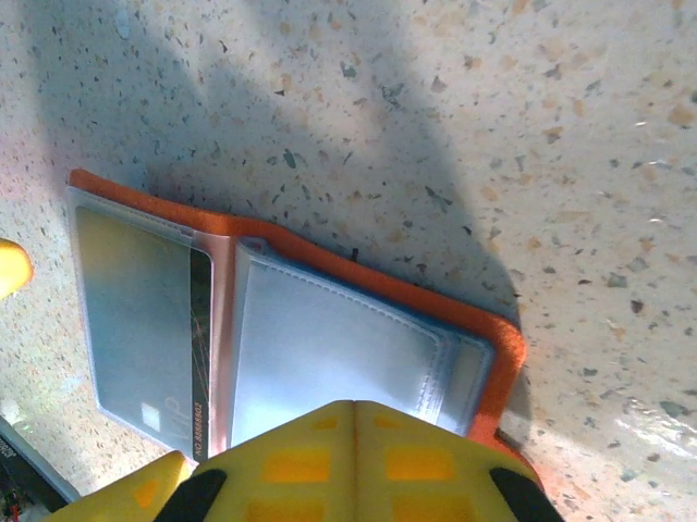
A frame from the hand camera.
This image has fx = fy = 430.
What's the depth of the point at (514, 249) in this frame? about 85 mm
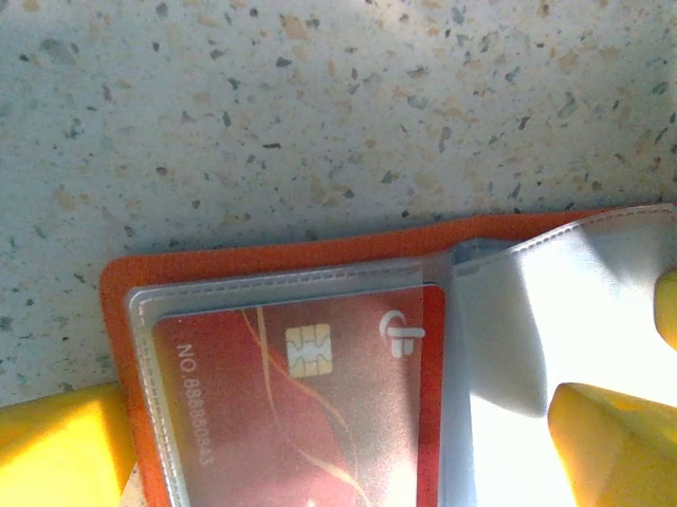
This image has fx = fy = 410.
What's the depth of the red chip card @ (302, 396) in this frame? about 83 mm
